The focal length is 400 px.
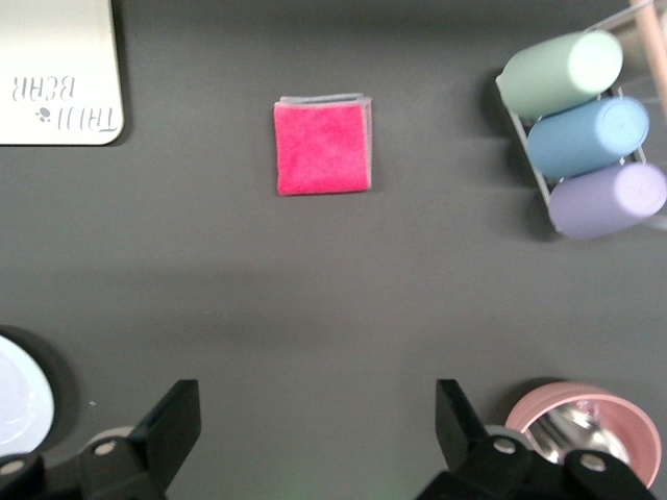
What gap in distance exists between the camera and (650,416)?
595 millimetres

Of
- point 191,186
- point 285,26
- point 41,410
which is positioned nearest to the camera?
point 285,26

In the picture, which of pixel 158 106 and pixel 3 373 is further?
pixel 3 373

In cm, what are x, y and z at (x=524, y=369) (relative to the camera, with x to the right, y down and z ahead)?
(27.5, 17.2, 58.5)

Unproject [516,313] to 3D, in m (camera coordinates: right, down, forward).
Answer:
(0.255, 0.087, 0.568)

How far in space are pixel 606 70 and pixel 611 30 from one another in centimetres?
6.7

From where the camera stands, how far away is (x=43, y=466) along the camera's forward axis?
0.345 feet

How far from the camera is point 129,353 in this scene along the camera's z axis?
59.5 cm

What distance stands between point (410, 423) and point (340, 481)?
0.488 ft

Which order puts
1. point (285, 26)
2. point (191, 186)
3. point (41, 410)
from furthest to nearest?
point (41, 410), point (191, 186), point (285, 26)

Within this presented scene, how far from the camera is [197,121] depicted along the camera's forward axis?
521mm

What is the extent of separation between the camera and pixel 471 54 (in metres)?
0.499

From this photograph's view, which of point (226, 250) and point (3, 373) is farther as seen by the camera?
point (3, 373)

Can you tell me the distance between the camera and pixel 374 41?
19.58 inches

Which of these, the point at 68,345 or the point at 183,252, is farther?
the point at 68,345

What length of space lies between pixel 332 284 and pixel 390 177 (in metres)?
0.166

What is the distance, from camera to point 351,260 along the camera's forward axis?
1.827 ft

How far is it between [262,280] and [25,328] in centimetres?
36.4

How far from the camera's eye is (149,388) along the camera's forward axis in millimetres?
606

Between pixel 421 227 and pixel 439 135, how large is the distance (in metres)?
0.121

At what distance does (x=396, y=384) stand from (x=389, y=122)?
372mm

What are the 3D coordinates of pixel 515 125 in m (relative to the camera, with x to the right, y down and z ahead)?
(0.227, -0.160, 0.510)

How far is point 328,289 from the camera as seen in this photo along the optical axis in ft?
1.857
